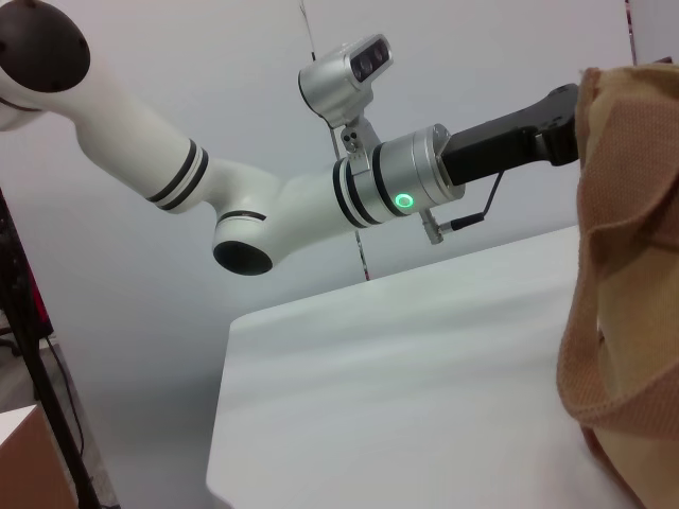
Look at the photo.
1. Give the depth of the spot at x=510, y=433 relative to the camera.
50 centimeters.
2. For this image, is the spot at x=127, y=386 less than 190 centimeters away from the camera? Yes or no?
Yes.
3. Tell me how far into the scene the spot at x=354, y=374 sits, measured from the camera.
66 centimeters.
